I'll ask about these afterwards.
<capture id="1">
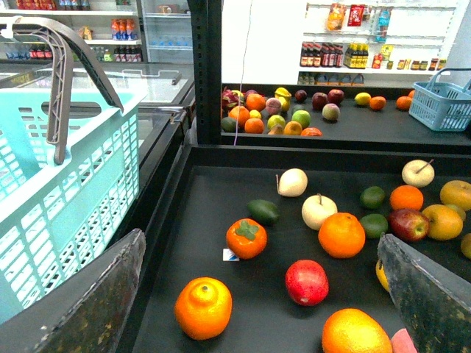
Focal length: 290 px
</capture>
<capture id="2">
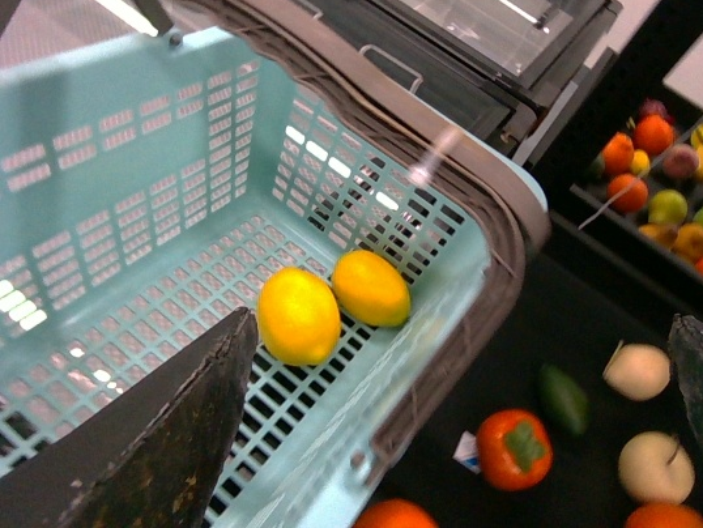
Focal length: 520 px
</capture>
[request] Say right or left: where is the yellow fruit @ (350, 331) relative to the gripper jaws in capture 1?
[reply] right
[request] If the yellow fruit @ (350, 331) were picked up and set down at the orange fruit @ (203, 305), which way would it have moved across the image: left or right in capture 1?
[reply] left
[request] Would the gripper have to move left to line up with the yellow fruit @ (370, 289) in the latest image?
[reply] yes
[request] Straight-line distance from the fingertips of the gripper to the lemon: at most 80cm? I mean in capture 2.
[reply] yes
